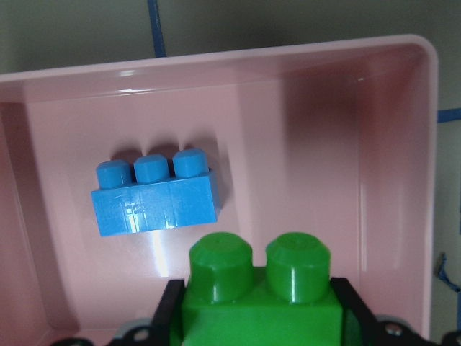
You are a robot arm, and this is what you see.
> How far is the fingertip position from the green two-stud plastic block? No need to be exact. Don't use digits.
four centimetres
